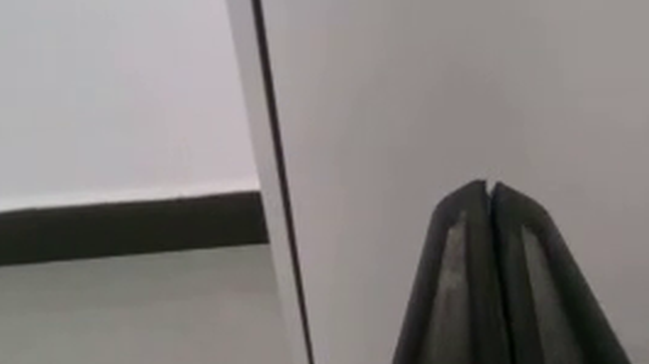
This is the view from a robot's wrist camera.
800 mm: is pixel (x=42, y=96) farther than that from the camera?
no
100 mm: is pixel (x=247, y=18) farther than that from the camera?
yes
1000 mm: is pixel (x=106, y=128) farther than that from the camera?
no
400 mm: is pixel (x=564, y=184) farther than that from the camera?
no
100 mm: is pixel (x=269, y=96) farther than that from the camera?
yes
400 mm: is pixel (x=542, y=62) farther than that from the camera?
no
